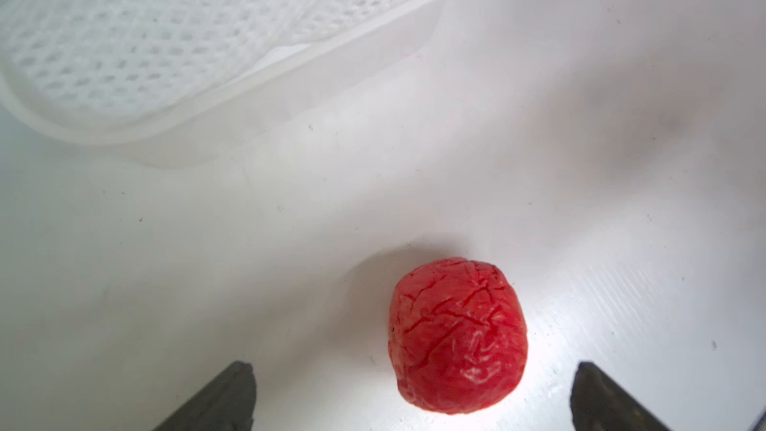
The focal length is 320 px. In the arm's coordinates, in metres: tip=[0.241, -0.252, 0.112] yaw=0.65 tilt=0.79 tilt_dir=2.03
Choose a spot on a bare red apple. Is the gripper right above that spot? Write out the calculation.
Bare red apple: pixel (457, 335)
Spot straight below the gripper: (390, 348)
Gap right in the image ≈ 0.027 m
Gap up in the image ≈ 0.007 m
Image right, in the arm's axes = (cos(yaw), sin(yaw)) = (cos(0.65), sin(0.65)) = (0.796, 0.605)
Image up, in the arm's axes = (-sin(yaw), cos(yaw)) = (-0.605, 0.796)
Move = gap right × image right + gap up × image up = 0.027 × (0.796, 0.605) + 0.007 × (-0.605, 0.796) = (0.017, 0.022) m
New position = tip + move = (0.241, -0.252) + (0.017, 0.022) = (0.258, -0.230) m
Length of the move = √(0.017² + 0.022²) = 0.028 m
Lined up (within 0.02 m)? 0.028 ≥ 0.02, so no
